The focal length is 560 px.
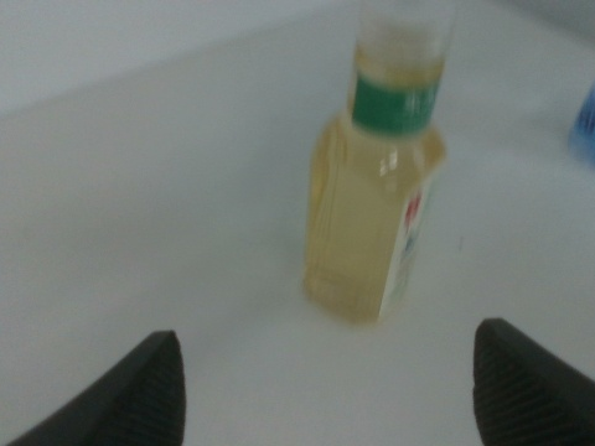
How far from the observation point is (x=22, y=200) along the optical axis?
42.7cm

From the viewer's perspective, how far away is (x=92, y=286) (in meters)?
0.369

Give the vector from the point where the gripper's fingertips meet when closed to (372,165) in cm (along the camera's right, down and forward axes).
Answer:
(2.8, -5.9, 14.8)

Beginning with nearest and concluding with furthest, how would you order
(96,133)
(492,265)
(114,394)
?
(114,394) < (492,265) < (96,133)

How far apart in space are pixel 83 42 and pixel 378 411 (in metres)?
0.383

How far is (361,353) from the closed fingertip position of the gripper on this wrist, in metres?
0.221

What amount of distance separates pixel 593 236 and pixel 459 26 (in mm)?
326

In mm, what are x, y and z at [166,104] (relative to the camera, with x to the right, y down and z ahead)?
(-119, -108, 517)

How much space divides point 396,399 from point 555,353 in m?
0.103

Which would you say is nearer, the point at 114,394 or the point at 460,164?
the point at 114,394

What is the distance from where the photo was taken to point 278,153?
1.538 ft

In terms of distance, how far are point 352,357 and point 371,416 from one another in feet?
0.123

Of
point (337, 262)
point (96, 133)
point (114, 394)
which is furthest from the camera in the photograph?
point (96, 133)

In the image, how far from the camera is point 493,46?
1.956ft

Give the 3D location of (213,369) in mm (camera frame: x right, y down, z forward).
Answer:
(-48, 85, 327)

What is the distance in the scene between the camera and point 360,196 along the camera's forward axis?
0.931ft

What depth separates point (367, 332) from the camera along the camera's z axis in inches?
13.52

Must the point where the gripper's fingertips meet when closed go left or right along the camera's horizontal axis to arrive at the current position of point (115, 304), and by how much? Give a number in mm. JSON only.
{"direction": "left", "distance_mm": 122}

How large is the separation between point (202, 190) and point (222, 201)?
21 millimetres

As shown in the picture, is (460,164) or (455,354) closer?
(455,354)

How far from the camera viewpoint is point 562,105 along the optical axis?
0.516 metres

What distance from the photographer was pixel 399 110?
244mm

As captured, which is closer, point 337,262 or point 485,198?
point 337,262

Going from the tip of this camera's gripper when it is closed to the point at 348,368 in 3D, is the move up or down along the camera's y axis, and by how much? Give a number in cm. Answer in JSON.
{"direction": "down", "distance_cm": 5.4}

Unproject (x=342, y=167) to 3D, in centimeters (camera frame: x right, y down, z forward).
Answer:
(2.2, -2.7, 27.7)

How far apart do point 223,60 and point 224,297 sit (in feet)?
0.983

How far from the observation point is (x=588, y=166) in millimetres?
454
